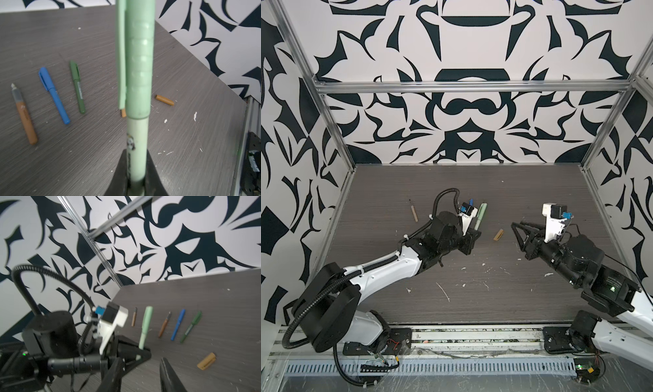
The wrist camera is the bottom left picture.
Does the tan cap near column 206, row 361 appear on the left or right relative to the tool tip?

right

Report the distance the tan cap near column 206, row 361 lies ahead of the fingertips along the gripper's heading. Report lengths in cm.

14.7

